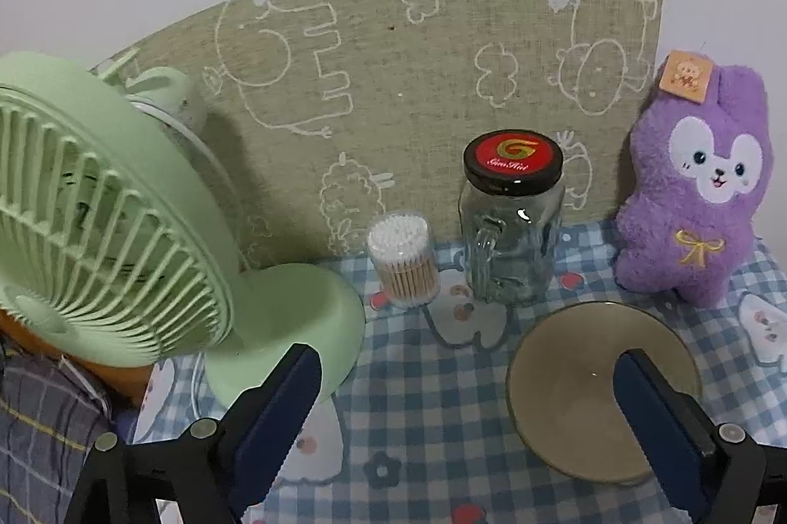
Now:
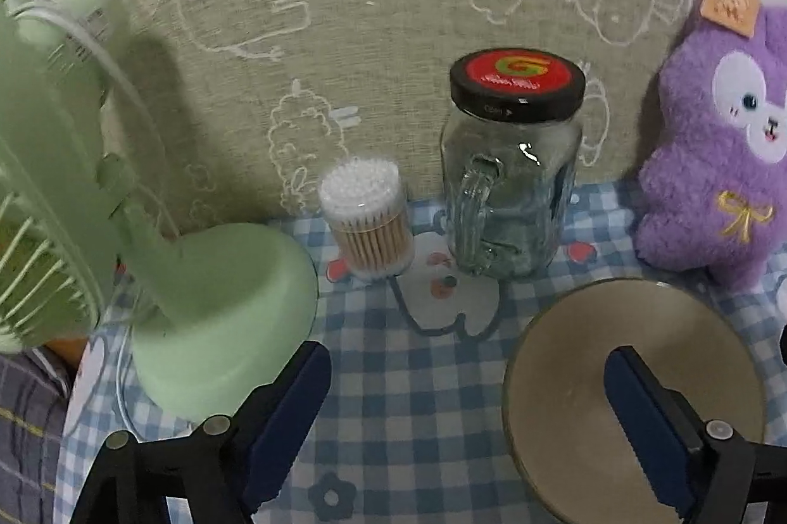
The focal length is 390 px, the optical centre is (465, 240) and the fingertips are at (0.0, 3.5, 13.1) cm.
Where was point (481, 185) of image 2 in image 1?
[489, 238]
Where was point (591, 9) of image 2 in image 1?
[572, 88]
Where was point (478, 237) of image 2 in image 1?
[489, 274]
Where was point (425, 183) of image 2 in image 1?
[446, 229]
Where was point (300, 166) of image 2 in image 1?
[345, 218]
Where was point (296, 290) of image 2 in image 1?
[347, 317]
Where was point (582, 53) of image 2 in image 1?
[567, 124]
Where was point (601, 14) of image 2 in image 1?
[580, 92]
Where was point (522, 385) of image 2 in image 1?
[521, 381]
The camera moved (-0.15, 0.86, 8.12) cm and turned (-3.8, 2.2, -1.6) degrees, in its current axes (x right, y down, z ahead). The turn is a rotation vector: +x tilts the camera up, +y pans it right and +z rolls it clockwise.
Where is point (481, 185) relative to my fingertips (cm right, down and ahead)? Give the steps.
In image 1: (489, 238)
Lens distortion: small
Without the rotation = (489, 238) rotated by (3.8, -2.2, 1.6) degrees = (474, 213)
Disparity in y = 213 - 185 = 28 px
Pixels from centre = 213 - 240 = -27 px
Depth = (focal length × move down - pixels from centre × move ahead) / disparity = (390 × 0.86 - (-27) × 8.12) / 28 = (335.4 - (-219.24)) / 28 = 554.64 / 28 = 19.8 cm
Right of the camera = (x - centre x) × depth / focal length = (481 - 465) × 19.8 / 390 = 0.8 cm
Down from the camera = (y - centre y) × depth / focal length = (185 - 240) × 19.8 / 390 = -2.8 cm
From the fingertips = (right, down, depth) - fingertips = (0.8, -2.8, 19.8) - (0.0, 3.5, 13.1) = (0.8, -6.3, 6.7) cm
Between the fingers? no
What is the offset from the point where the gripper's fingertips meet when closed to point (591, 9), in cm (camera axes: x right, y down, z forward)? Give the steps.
In image 1: (572, 88)
Lens distortion: too large to triangulate
Depth by eye ≈ 21.8 cm
Right of the camera ≈ 8.4 cm
Down from the camera ≈ -15.5 cm
From the fingertips = (right, down, depth) - fingertips = (8.4, -15.5, 21.8) - (0.0, 3.5, 13.1) = (8.4, -19.0, 8.7) cm
Between the fingers? no
